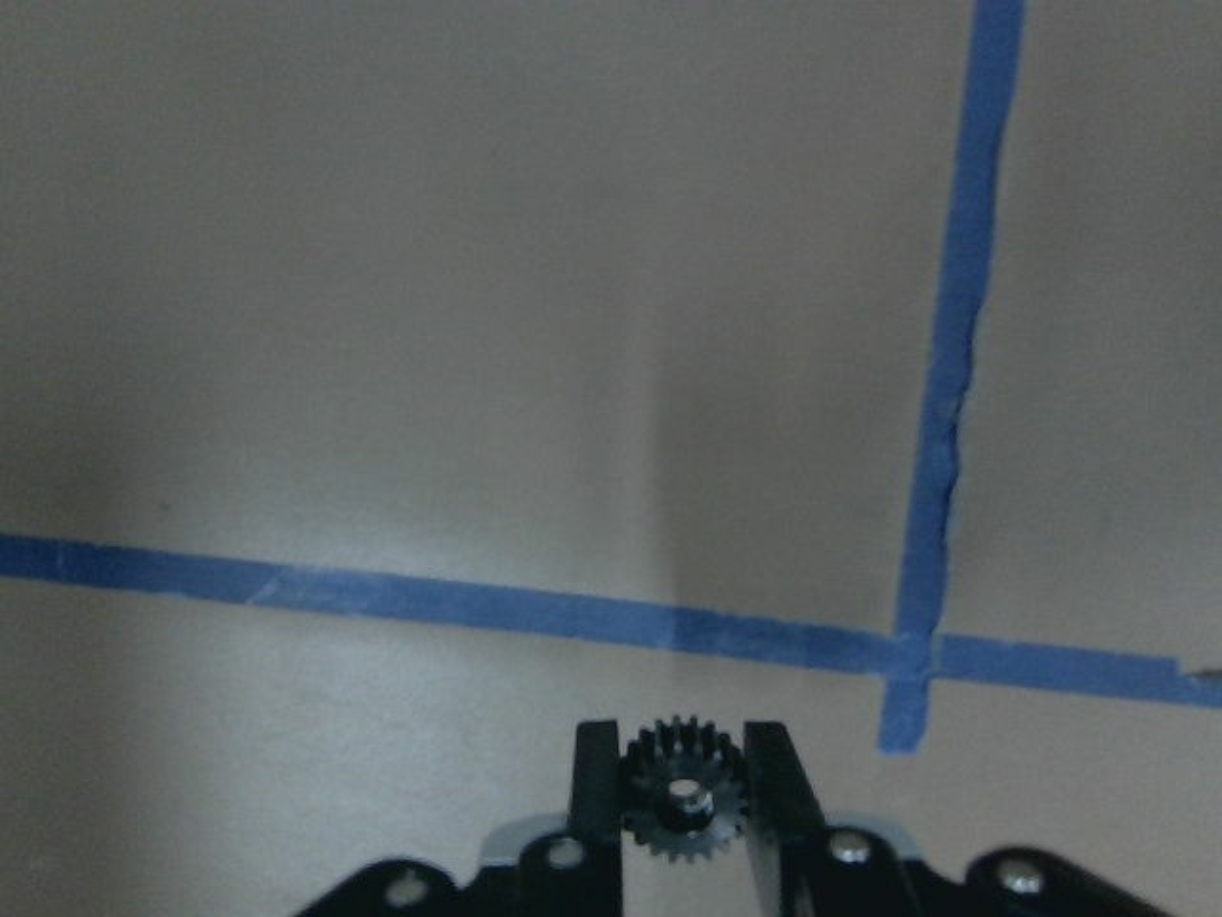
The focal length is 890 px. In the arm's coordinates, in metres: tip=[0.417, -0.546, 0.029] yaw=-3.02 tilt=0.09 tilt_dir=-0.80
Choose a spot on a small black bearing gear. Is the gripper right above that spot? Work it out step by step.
Small black bearing gear: at (684, 788)
Spot straight below the gripper: (680, 778)
Offset right in the image ≈ 0.001 m
Offset up in the image ≈ 0.005 m
Image right, in the arm's axes = (cos(yaw), sin(yaw)) = (cos(-3.02), sin(-3.02)) = (-0.993, -0.121)
Image up, in the arm's axes = (-sin(yaw), cos(yaw)) = (0.121, -0.993)
Move = offset right × image right + offset up × image up = 0.001 × (-0.993, -0.121) + 0.005 × (0.121, -0.993) = (0.000, -0.005) m
Target = tip + move = (0.417, -0.546) + (0.000, -0.005) = (0.417, -0.551) m
Distance to move = √(0.000² + (-0.005)²) = 0.005 m
Lined up (within 0.02 m)? 0.005 < 0.02, so yes
